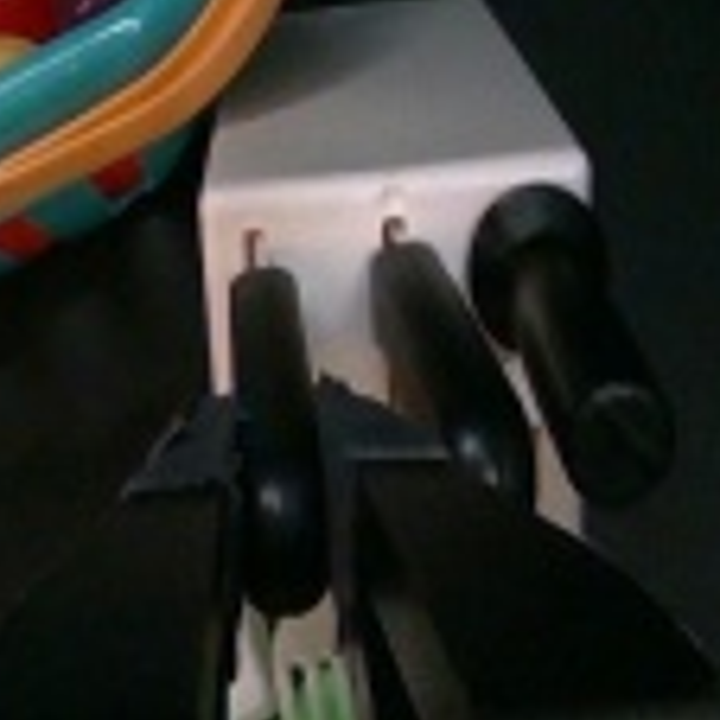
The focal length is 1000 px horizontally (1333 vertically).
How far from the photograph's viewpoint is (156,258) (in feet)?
1.066

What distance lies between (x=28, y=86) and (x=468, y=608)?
0.141 meters

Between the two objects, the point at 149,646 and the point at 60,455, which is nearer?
the point at 149,646

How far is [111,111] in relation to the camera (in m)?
0.201

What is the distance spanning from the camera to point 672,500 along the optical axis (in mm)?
302

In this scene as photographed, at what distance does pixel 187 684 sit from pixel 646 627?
38 mm

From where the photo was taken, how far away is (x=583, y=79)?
0.333 m

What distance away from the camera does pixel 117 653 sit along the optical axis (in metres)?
0.084

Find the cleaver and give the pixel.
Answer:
(264, 340)

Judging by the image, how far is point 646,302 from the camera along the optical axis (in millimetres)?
315

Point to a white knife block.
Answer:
[404, 136]

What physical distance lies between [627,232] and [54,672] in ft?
0.876

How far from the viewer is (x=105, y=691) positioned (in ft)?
0.259

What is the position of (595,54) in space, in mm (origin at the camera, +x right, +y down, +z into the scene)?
(75, -74, 335)

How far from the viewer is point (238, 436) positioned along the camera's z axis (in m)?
0.125

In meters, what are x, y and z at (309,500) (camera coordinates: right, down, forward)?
(-0.006, 0.013, 0.121)

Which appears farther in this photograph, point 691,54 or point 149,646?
point 691,54

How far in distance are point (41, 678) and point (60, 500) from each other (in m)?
0.239
